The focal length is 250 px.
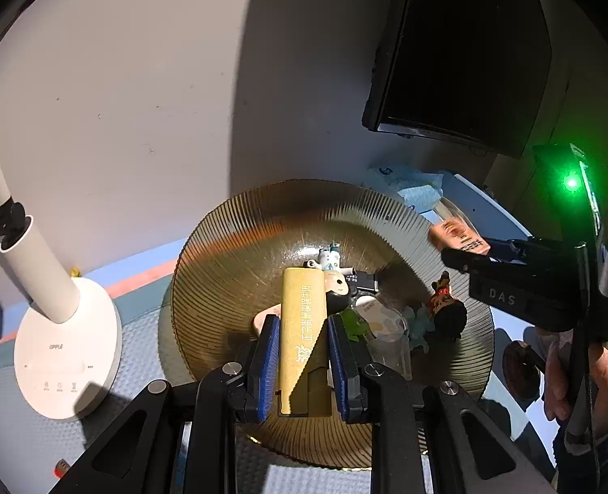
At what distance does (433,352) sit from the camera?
192 millimetres

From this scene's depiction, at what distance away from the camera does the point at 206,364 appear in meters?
0.14

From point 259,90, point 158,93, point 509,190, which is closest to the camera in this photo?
point 158,93

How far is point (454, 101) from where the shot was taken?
0.738 feet

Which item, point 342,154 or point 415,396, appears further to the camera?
point 342,154

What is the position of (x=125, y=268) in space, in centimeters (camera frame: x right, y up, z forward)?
(-20.7, -2.2, 23.3)

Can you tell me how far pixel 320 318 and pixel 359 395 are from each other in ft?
0.17

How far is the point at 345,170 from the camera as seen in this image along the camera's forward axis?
1.228 feet

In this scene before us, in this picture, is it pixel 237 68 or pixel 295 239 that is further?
pixel 295 239

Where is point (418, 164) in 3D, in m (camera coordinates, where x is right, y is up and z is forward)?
(0.248, 0.182, 0.482)

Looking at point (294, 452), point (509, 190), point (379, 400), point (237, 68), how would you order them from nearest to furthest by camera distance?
point (379, 400)
point (294, 452)
point (237, 68)
point (509, 190)

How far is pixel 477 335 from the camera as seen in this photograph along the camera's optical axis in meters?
0.17

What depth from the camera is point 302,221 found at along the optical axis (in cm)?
28.5

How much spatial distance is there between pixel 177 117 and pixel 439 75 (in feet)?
0.87

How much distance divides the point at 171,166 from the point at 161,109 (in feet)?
0.21

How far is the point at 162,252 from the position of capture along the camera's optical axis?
0.860 feet

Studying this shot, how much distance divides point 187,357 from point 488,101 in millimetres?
497

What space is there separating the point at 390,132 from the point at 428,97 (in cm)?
6.8

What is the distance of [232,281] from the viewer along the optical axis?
218 mm

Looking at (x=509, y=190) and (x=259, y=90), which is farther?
(x=509, y=190)

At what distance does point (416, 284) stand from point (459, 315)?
0.08 meters

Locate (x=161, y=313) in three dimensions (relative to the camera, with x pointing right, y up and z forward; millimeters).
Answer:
(-132, -60, 198)

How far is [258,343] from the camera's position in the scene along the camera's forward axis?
0.301 feet
